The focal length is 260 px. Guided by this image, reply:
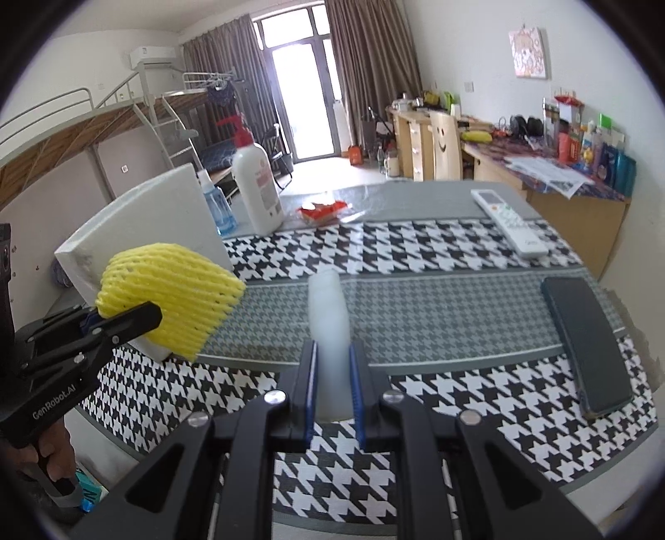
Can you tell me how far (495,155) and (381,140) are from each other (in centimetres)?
250.7

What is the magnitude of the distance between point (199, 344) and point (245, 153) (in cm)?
28.5

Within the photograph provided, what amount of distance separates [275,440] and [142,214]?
0.240m

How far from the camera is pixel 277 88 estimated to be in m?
2.885

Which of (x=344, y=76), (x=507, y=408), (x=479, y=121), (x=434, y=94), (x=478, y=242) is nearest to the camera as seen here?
(x=507, y=408)

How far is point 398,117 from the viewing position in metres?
2.065

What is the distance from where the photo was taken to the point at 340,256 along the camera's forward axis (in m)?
0.322

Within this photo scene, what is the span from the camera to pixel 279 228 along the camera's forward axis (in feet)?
1.358

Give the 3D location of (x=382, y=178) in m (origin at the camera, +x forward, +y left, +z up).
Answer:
(2.591, -0.549, 1.141)

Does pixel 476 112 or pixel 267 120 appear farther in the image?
pixel 267 120

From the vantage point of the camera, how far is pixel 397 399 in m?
0.078

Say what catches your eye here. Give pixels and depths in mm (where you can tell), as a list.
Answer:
- red snack packet (324,208): 376 mm
- white box (146,216): 197 mm
- dark phone (586,337)
- white foam tube (328,308): 149 mm
- white remote (509,224): 278 mm
- yellow sleeve (175,291): 143 mm

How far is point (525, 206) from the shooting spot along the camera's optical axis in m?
0.349

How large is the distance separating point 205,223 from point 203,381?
18.4 cm

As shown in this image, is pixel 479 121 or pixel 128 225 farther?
pixel 479 121

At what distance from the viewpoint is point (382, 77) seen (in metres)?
2.641

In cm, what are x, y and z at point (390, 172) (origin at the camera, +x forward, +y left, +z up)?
(256.8, -63.3, 121.4)

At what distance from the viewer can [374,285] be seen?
0.270 m
